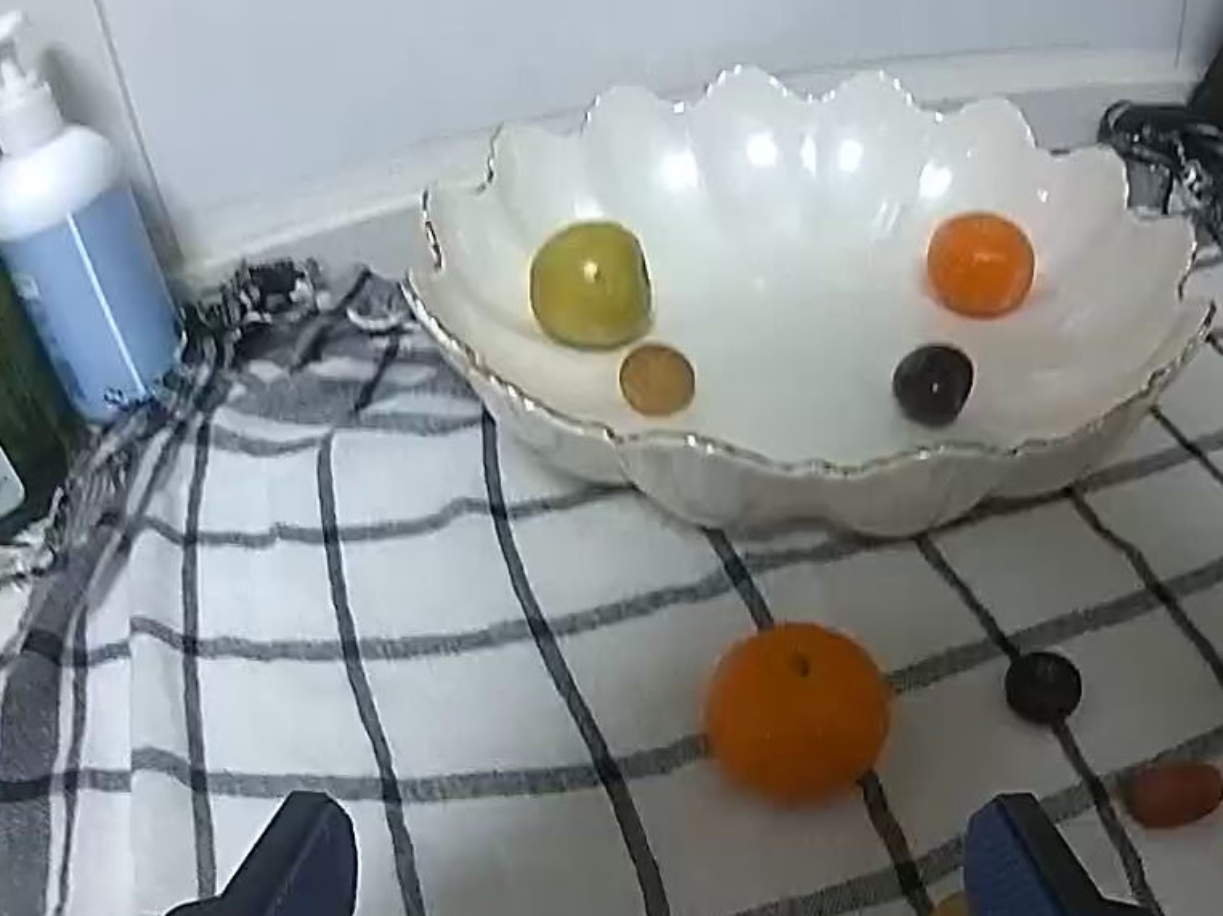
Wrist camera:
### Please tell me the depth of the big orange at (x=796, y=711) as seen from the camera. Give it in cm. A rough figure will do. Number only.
23

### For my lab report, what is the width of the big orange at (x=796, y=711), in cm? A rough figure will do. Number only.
5

